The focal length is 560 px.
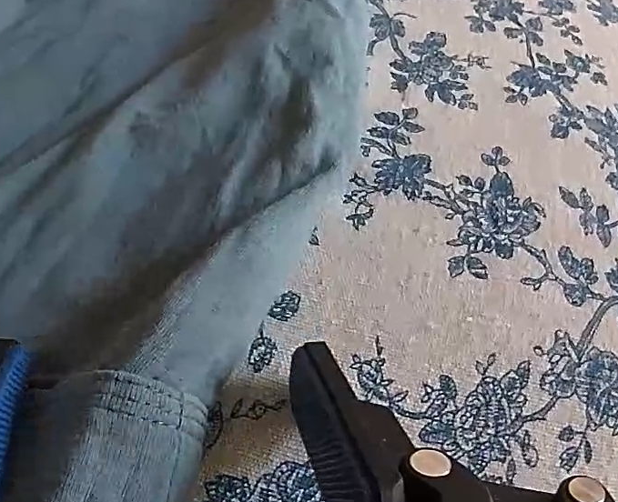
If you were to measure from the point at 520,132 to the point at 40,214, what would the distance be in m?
0.17

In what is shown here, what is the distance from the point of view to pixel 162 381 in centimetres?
11.8

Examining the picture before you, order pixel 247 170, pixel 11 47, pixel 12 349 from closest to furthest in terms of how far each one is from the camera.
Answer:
pixel 12 349 → pixel 247 170 → pixel 11 47

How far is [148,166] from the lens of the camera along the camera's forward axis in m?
0.17

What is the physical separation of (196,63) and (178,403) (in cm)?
13.1

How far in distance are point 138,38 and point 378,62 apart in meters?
0.11

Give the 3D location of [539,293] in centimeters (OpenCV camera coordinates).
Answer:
(6.6, 1.2, 15.3)

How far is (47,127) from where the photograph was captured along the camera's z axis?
0.19 m

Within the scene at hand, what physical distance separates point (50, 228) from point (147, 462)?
0.08m

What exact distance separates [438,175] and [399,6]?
0.13m

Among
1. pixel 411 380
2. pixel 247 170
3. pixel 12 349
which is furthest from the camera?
pixel 247 170

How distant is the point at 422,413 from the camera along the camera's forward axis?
5.06 inches

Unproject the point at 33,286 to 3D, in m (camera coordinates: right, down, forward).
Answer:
(-0.077, 0.011, 0.146)

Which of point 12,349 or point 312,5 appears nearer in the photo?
point 12,349

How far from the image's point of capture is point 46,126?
0.637 feet

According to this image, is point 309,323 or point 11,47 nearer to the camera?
point 309,323

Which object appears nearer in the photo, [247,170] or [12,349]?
[12,349]

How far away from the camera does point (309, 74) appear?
0.608 ft

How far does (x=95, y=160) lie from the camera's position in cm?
16.9

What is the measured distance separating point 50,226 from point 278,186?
70 mm

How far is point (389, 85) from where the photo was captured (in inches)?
8.48

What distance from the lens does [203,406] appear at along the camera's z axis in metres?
0.12

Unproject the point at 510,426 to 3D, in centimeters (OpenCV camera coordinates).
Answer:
(5.0, 4.2, 12.7)
